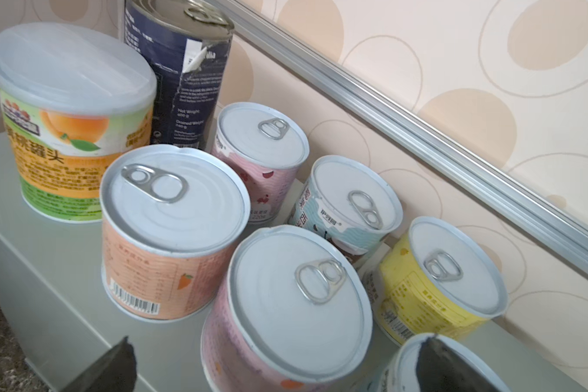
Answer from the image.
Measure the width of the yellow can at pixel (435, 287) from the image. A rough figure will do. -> Approximately 9 cm
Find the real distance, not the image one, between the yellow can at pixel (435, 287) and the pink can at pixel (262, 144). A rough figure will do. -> Approximately 15 cm
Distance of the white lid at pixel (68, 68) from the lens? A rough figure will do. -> Approximately 15 cm
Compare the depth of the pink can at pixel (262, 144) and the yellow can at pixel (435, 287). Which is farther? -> The pink can
